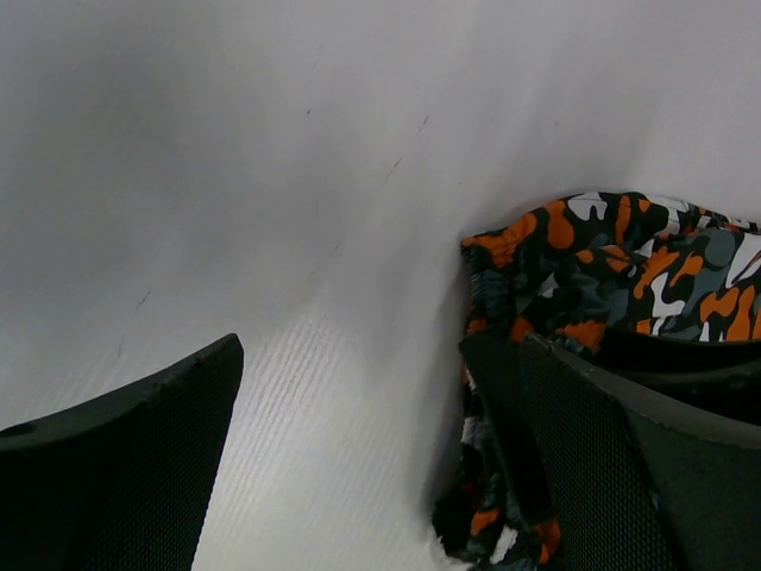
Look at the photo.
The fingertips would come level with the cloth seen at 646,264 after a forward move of 11 centimetres.
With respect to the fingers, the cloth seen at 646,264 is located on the right.
